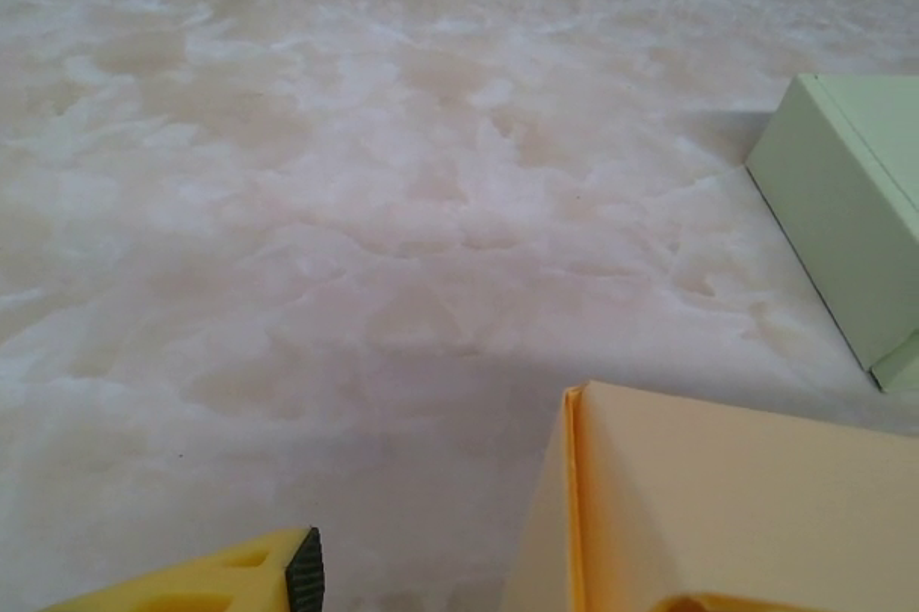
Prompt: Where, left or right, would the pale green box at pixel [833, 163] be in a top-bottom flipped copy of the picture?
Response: Right

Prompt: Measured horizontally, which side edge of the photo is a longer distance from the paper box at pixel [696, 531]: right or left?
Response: Left

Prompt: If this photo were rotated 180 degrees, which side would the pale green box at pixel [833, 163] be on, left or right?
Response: Left

